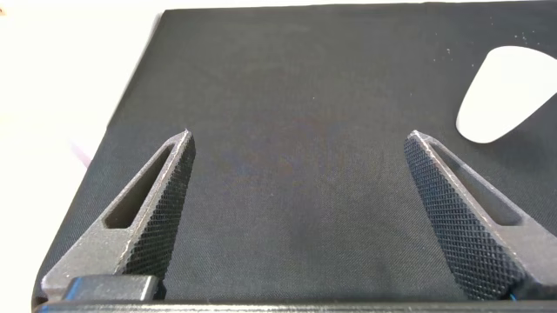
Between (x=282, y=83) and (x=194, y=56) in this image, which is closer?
(x=282, y=83)

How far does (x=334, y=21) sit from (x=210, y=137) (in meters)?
0.381

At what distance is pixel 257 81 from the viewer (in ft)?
1.502

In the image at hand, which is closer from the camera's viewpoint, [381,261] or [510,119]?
[381,261]

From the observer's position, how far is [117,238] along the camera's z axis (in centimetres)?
7.5

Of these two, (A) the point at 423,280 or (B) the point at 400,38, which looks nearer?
(A) the point at 423,280

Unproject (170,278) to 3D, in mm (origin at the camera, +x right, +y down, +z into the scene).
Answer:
(-100, 120, 272)

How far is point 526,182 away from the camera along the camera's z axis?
1.106ft

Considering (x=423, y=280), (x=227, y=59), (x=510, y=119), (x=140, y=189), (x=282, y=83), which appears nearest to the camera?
(x=140, y=189)

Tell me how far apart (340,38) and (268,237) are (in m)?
0.409

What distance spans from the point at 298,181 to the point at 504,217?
0.855 ft

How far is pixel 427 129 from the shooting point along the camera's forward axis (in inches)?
15.00

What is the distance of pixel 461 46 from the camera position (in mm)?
503

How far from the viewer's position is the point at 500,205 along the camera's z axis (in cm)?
8.1

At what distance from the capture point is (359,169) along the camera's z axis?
34.5 centimetres

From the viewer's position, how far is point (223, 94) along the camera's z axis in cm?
43.9

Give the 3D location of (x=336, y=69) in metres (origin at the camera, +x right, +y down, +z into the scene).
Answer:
(0.106, -0.145, 0.470)

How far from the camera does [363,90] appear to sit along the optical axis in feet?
1.426

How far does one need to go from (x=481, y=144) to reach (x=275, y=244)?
0.300 metres

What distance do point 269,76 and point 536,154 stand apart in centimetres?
38.5

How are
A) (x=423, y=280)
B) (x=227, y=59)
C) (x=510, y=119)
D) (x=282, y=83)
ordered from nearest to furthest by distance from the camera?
(x=423, y=280) → (x=510, y=119) → (x=282, y=83) → (x=227, y=59)

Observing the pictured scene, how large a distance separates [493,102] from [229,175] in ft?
1.022

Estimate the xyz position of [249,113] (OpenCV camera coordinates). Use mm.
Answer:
(-35, -61, 412)
